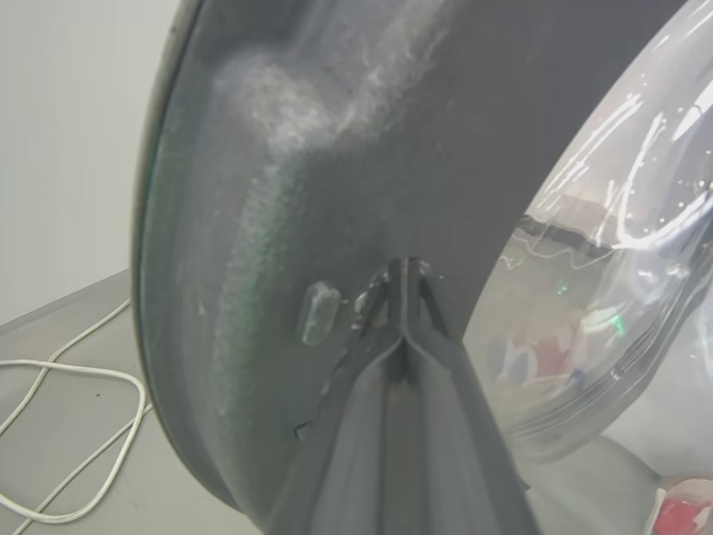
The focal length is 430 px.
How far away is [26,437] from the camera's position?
67.8cm

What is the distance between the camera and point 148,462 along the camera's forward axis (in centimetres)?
64.2

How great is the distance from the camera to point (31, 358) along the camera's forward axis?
80.3 centimetres

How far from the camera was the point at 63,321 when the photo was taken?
87.4cm

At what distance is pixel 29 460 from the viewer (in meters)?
0.65

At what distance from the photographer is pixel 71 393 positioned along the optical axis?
738 mm

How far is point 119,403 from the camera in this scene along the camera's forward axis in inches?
28.49

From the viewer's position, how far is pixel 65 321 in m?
0.87
